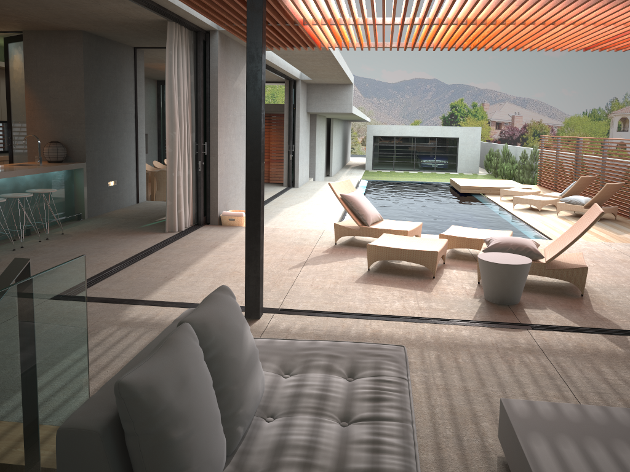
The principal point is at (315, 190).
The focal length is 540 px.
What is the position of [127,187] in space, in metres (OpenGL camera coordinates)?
(-3.48, 0.06, -10.09)

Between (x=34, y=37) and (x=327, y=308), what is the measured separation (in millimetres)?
6827

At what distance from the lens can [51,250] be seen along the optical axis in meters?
6.51

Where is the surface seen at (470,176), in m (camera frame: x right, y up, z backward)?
(8.75, 0.81, -30.64)

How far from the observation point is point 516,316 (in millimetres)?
4593

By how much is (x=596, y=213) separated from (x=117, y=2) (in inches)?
226

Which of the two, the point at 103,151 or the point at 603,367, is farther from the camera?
the point at 103,151

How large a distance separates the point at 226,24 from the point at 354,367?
5098 millimetres

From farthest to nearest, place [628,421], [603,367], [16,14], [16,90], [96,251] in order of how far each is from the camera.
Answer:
[16,90], [16,14], [96,251], [603,367], [628,421]

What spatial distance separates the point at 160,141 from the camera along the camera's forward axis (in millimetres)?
17832

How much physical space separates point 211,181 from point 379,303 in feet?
14.2

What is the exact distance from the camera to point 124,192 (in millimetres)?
9976

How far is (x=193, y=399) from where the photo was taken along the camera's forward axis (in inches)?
61.4

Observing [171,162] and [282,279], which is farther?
[171,162]

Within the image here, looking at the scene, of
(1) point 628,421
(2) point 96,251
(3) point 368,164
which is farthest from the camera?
(3) point 368,164

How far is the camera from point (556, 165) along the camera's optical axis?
17164 mm

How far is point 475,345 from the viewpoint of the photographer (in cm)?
389

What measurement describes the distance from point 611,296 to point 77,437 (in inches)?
203

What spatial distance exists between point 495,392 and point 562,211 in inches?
423

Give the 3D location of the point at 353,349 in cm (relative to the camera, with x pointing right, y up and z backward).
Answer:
(20, -81, -277)

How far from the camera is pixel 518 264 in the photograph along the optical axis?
4.76 m

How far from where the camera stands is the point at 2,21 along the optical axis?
7779mm

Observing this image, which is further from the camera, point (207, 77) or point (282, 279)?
point (207, 77)
